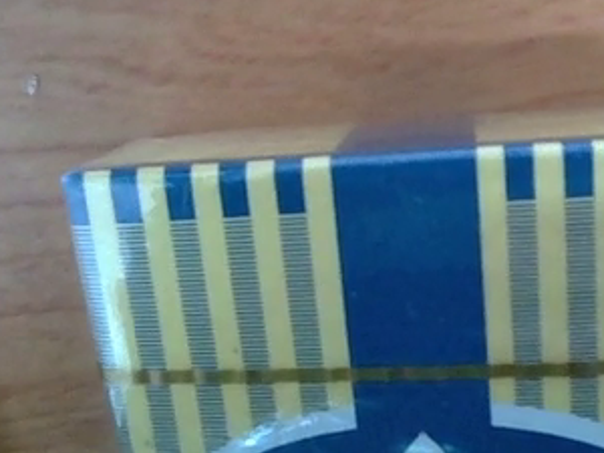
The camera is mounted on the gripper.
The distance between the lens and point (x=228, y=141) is 8 cm.
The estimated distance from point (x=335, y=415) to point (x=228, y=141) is 3 cm.
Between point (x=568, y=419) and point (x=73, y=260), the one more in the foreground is point (x=568, y=419).
